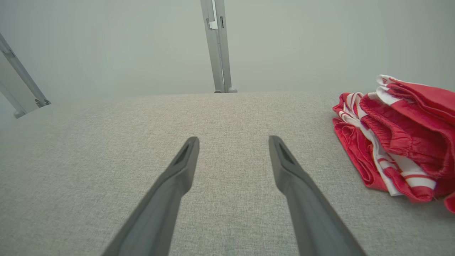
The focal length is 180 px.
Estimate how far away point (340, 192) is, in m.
0.181
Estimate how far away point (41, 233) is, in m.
0.178
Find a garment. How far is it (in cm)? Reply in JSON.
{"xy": [398, 142], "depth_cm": 15.8}
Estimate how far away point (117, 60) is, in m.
0.689
